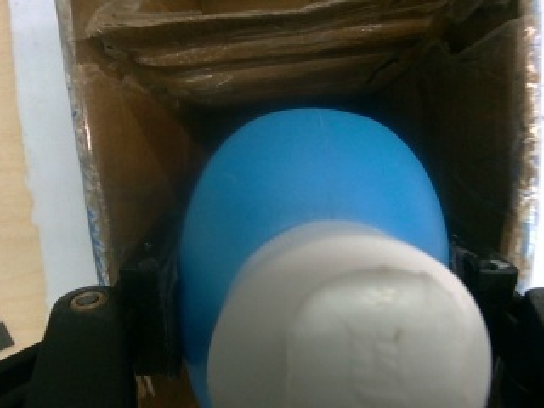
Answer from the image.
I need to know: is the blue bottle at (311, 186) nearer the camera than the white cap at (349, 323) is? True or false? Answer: False
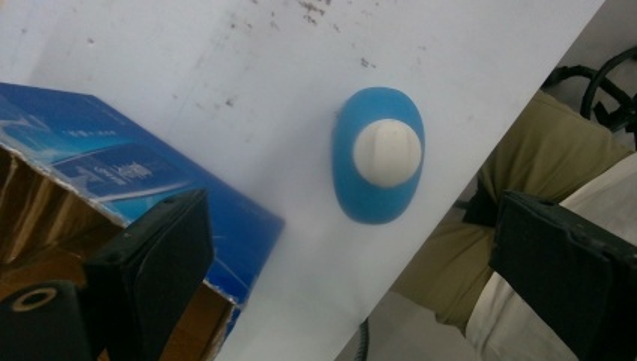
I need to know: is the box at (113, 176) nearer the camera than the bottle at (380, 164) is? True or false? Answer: False
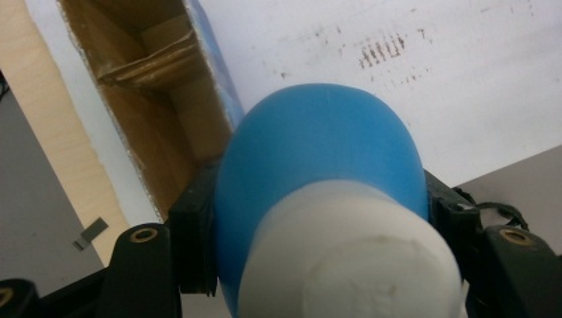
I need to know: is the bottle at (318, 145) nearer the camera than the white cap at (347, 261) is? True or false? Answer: False
